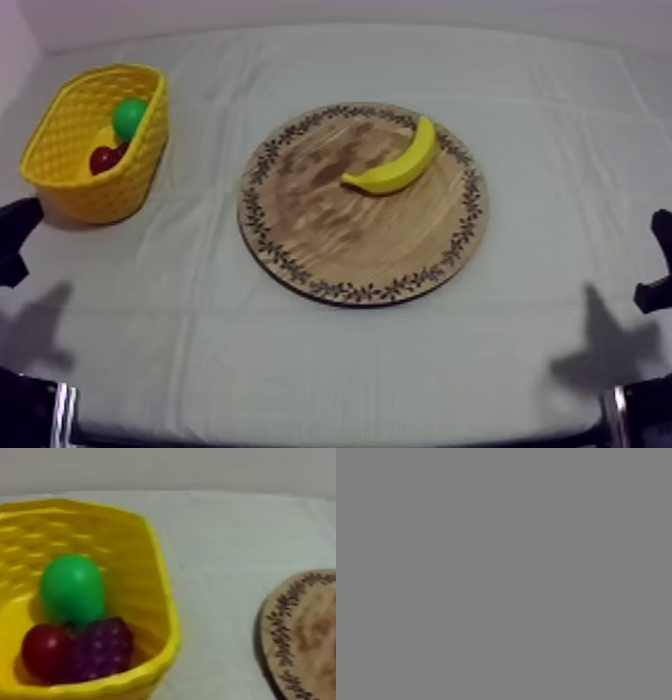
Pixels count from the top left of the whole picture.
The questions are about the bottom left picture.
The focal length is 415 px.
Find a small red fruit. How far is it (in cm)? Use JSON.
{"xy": [47, 650], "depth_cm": 32.3}
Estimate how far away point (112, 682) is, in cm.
24.1
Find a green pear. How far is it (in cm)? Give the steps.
Location: (71, 587)
Edge pixels: (72, 554), (72, 622)
Apparent size = 622 - 554 = 68 px
Physical size ≈ 6.5 cm
Depth = focal length · physical size / apparent size = 415 · 6.5 / 68 = 39.7 cm
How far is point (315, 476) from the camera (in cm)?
69.5
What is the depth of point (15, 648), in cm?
37.2
